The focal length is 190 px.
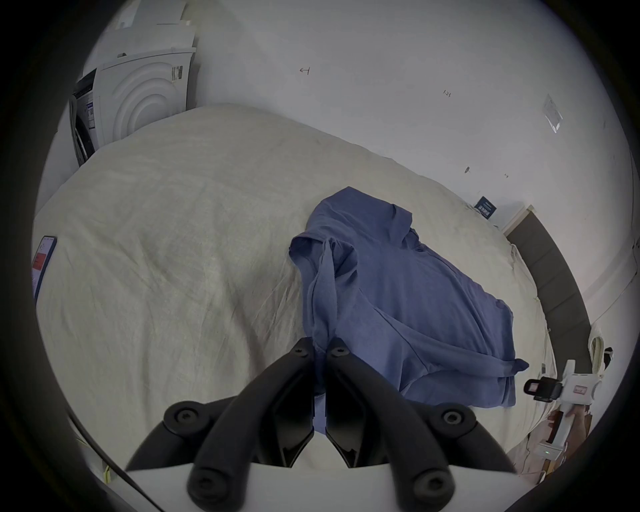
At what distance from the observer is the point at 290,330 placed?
207 mm

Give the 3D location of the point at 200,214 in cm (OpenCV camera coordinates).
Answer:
(-18.9, -6.6, 25.4)

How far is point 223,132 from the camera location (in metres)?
0.44

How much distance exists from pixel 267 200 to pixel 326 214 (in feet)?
0.36

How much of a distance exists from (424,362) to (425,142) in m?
0.97

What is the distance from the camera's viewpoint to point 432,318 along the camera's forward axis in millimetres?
276

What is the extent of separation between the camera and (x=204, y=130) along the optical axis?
0.42m

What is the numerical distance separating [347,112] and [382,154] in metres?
0.28

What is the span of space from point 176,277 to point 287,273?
0.482 ft

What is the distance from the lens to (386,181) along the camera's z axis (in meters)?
0.57

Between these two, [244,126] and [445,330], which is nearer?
[445,330]

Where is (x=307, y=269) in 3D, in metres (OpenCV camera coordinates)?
(-0.017, 0.017, 0.244)

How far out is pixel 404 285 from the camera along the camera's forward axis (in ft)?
0.97

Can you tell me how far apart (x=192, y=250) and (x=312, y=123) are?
876 mm

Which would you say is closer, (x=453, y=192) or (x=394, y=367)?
(x=394, y=367)

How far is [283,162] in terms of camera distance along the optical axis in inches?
16.56

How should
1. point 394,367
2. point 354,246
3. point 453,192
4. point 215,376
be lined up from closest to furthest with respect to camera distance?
point 215,376 → point 394,367 → point 354,246 → point 453,192

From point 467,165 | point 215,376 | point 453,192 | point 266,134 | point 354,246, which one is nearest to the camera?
point 215,376

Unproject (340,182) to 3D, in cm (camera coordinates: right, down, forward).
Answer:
(4.9, -18.3, 44.6)

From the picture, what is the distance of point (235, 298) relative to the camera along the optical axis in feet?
0.68

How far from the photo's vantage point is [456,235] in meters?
0.52

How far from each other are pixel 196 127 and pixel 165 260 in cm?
51.1
